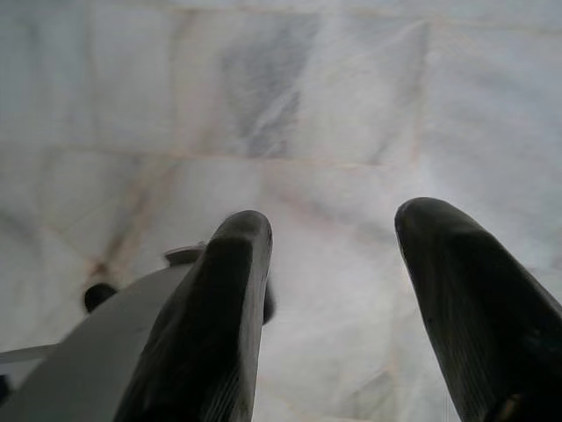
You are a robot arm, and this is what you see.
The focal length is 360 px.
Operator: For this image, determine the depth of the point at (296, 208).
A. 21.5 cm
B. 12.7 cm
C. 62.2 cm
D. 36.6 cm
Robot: C. 62.2 cm
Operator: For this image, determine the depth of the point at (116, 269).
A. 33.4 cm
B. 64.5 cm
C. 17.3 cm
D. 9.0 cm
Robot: B. 64.5 cm
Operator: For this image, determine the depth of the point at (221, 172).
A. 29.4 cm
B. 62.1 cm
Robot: B. 62.1 cm
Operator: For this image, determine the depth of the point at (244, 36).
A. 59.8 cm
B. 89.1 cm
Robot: A. 59.8 cm
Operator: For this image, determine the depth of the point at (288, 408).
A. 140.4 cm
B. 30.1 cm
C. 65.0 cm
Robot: C. 65.0 cm
